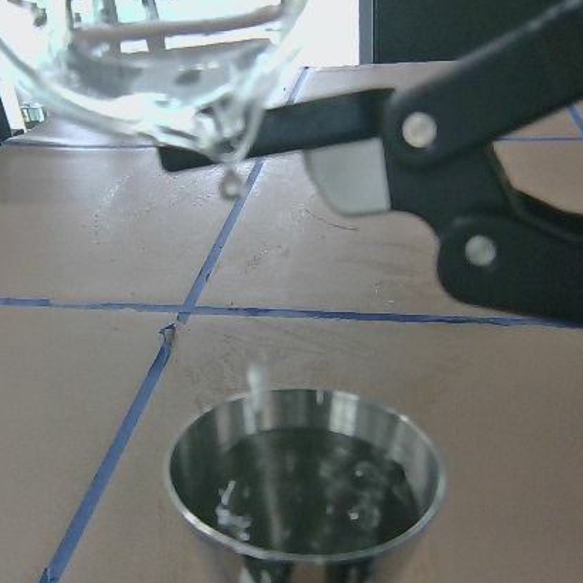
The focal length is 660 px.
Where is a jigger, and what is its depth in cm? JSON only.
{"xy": [308, 490], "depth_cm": 15.4}
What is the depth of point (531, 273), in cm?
10.1
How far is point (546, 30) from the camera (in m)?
0.089
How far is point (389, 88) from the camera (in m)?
0.107
